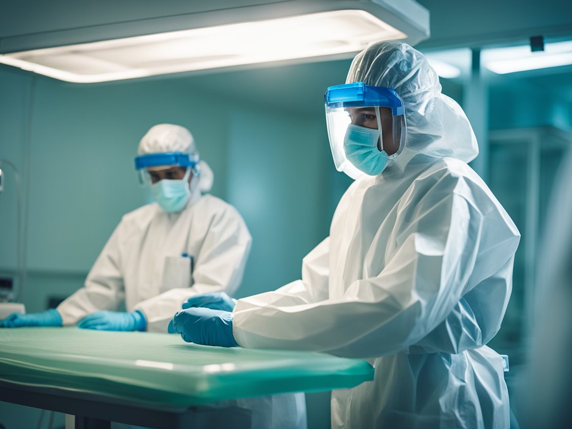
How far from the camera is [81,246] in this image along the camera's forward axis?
12.6 feet

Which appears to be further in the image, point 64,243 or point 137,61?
point 64,243

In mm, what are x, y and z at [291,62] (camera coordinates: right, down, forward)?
(24, -644, 2836)

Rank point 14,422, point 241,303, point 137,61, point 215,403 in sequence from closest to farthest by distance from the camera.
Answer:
1. point 215,403
2. point 241,303
3. point 137,61
4. point 14,422

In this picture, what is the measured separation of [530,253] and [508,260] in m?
1.03

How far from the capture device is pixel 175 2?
2.36 m

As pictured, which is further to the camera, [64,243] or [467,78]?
[64,243]

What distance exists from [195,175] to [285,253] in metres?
0.70

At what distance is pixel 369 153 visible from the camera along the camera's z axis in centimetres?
193

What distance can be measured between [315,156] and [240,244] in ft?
2.39

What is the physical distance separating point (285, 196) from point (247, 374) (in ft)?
7.38

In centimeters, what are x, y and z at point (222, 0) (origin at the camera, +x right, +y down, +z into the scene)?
(-22, -73, 229)

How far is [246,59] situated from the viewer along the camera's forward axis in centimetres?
280

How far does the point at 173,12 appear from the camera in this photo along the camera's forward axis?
237cm

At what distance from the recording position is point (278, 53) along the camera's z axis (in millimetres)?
2726

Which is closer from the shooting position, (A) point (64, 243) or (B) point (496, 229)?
(B) point (496, 229)

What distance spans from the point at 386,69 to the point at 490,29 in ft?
3.95

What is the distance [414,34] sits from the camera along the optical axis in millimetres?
2442

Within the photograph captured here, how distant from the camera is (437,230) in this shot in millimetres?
1664

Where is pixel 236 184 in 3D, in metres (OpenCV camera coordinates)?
(-0.27, -0.16, 3.70)

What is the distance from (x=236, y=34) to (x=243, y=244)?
989 millimetres

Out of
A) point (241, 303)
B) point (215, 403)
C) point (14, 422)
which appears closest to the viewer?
point (215, 403)

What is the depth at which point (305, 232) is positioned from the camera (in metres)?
3.49
